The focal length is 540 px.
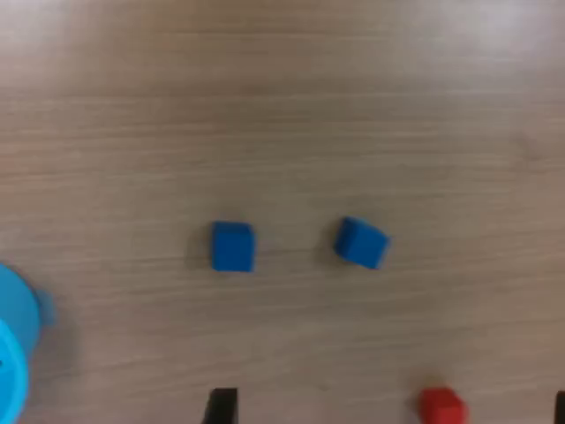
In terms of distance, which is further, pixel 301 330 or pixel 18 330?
pixel 301 330

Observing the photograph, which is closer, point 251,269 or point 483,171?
point 251,269

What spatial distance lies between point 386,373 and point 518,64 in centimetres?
24.2

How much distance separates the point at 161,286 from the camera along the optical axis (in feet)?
1.184

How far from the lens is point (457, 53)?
366 mm

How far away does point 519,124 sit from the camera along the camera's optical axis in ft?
1.269

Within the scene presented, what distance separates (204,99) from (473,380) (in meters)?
0.299

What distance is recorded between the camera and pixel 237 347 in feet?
1.254

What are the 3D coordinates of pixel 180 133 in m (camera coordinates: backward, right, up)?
(-0.341, -0.064, 0.050)

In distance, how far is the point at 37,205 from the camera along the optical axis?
33.3 centimetres

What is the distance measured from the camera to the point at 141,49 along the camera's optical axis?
325mm

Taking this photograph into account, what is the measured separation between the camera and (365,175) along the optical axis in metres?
0.372

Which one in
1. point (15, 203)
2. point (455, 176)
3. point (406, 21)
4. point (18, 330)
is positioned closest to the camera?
point (18, 330)

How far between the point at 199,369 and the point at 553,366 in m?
0.285

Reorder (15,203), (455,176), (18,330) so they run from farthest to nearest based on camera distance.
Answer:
1. (455,176)
2. (15,203)
3. (18,330)

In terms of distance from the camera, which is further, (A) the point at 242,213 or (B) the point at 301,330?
(B) the point at 301,330

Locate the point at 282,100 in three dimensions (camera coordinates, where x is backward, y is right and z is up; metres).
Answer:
(-0.349, 0.001, 0.073)

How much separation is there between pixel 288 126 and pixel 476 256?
0.174 m

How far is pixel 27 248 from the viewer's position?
1.109 feet

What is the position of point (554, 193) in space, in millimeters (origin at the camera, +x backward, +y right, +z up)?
(-406, 203, 15)

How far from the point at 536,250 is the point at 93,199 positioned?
32.2 centimetres

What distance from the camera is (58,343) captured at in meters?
0.356

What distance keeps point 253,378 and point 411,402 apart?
129 millimetres
